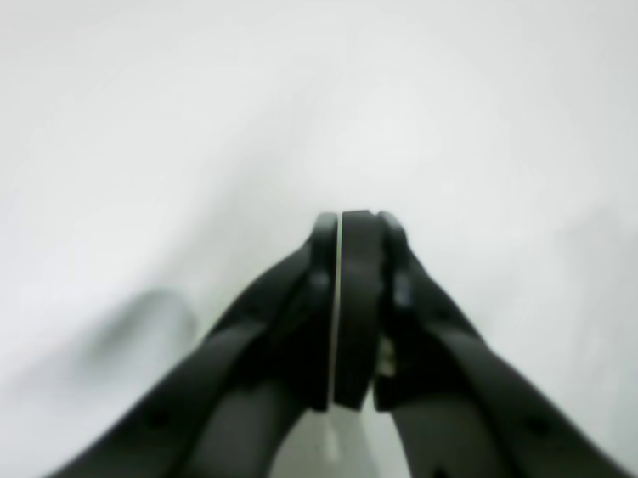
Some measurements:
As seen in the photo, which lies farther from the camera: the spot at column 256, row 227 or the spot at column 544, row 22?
the spot at column 544, row 22

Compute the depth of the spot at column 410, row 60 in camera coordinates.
about 0.21 meters

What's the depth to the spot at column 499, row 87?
about 0.23 meters

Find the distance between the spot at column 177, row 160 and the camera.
about 0.18 meters

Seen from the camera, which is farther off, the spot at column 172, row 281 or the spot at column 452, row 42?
the spot at column 452, row 42

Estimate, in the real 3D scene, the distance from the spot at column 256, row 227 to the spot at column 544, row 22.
about 0.19 meters

